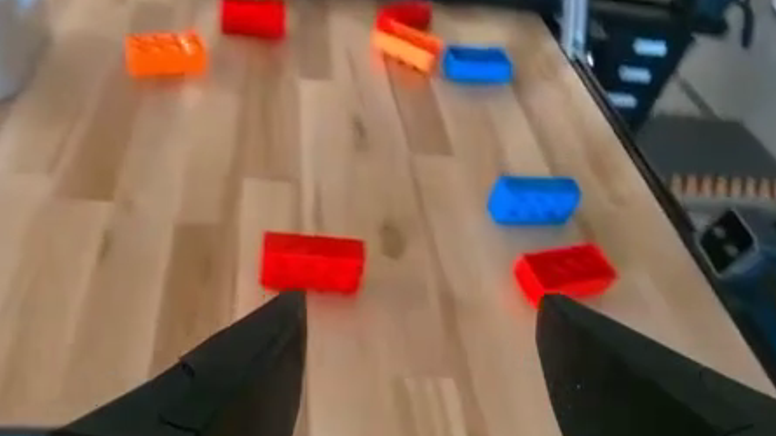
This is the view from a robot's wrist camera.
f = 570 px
Q1. Turn the picture a full 360 degrees. Is the blue block at [534, 201] now to the left or right of the red block at [309, 262]?
A1. Right.

Q2. From the camera's viewpoint, would 'go left of the red block at [309, 262]' be a good hint for finding the blue block at [534, 201]?
A2. No.

